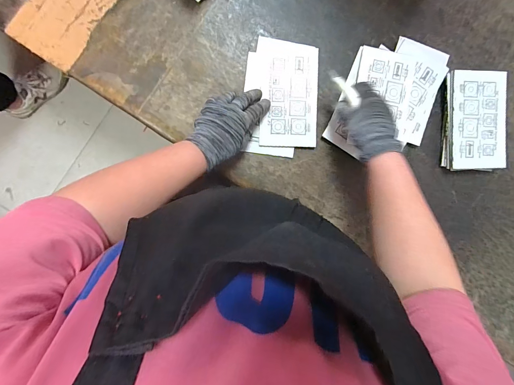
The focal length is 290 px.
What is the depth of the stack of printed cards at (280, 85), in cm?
48.6
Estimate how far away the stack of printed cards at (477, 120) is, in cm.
49.8
